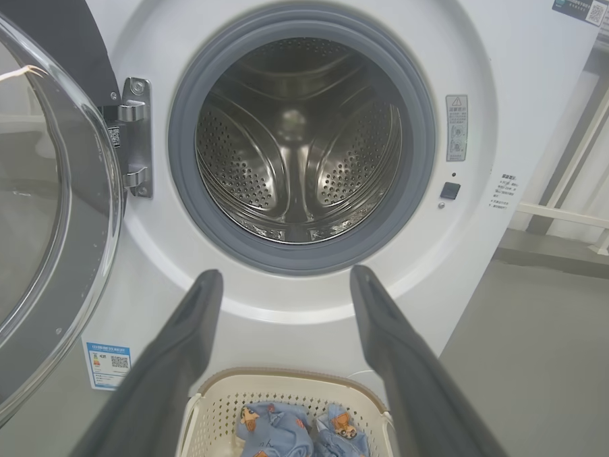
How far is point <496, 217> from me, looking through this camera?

0.455 m.

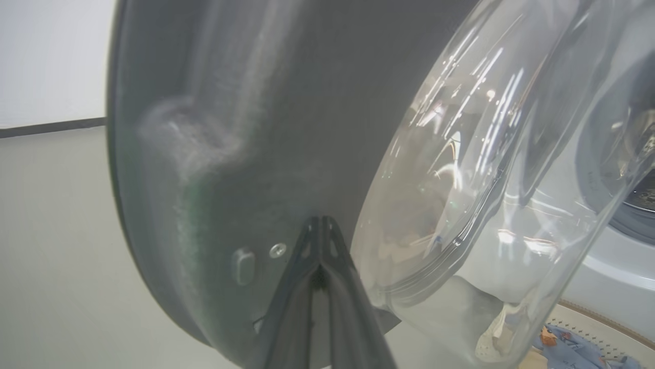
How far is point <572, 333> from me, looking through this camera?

0.471 m.

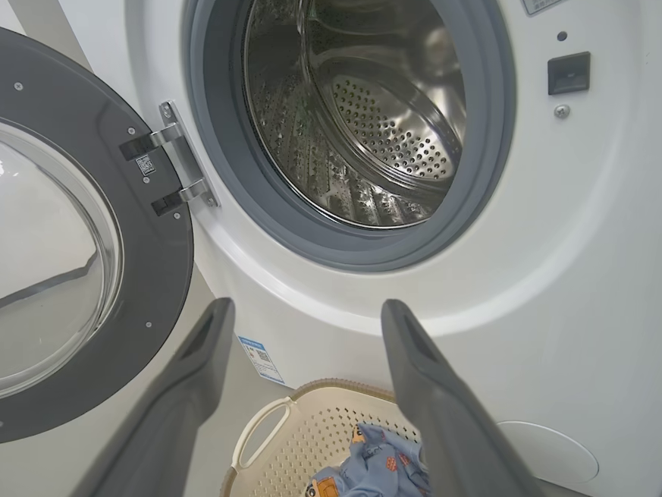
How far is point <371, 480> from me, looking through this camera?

0.393 m.

